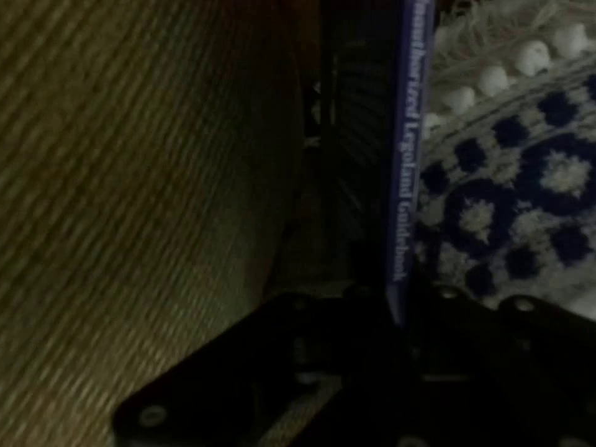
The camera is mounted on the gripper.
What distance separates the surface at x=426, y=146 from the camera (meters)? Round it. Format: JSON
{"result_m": 0.26}

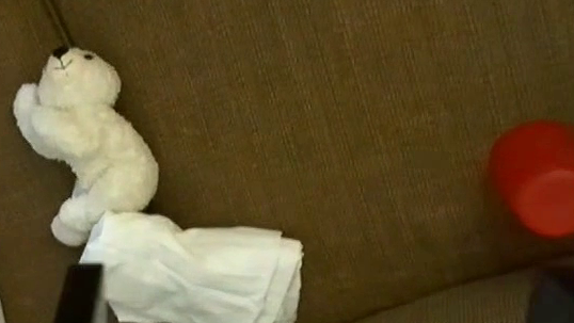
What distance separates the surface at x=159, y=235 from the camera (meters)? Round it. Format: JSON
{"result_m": 0.70}

